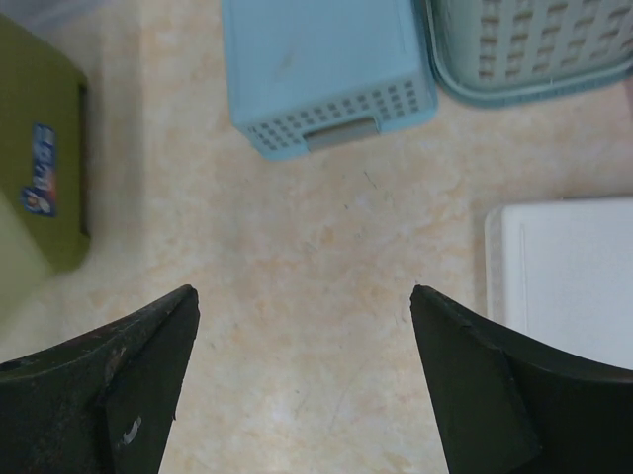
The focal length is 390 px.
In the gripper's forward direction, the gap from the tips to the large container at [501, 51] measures 0.25 metres.
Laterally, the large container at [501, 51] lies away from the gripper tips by 0.16 metres right.
